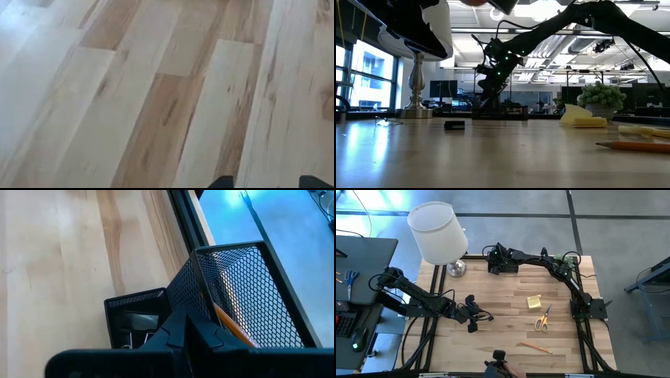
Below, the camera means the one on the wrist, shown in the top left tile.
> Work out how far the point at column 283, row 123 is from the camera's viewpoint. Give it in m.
0.271m
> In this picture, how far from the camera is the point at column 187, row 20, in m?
0.362m
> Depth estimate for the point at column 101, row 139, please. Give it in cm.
29.3cm
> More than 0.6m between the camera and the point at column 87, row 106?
No
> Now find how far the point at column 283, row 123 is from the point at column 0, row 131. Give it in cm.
23.1cm
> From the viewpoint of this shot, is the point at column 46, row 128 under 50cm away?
Yes
